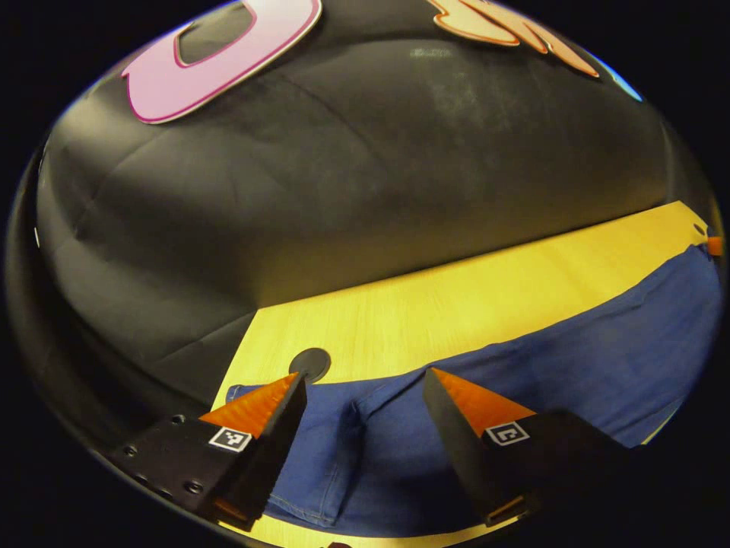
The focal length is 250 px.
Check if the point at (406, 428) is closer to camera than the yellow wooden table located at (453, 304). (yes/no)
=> yes
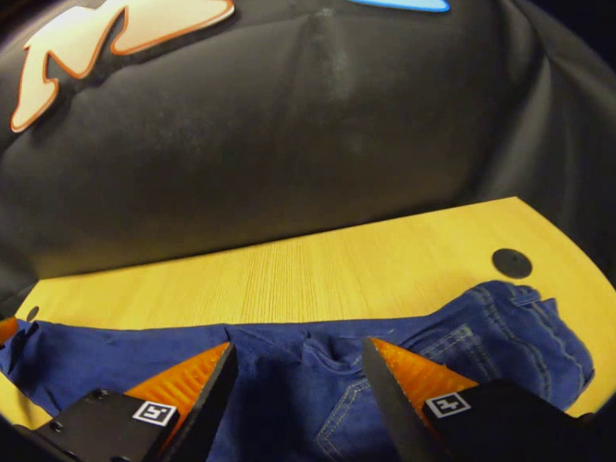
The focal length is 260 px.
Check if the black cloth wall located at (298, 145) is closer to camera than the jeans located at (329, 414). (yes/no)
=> no
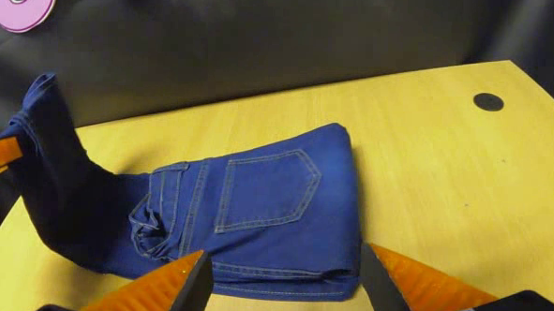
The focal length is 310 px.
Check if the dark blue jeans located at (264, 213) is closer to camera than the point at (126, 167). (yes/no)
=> yes
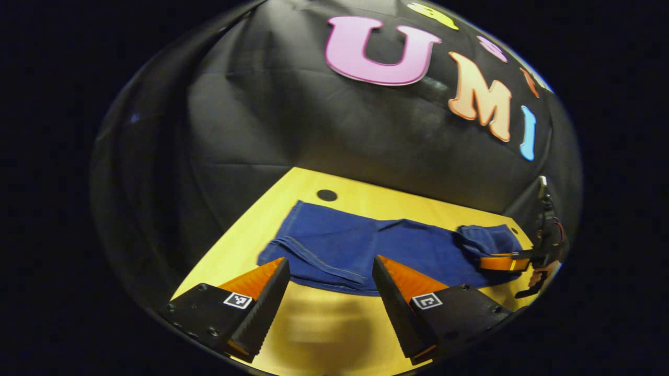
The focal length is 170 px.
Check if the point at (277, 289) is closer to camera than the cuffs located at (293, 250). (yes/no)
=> yes
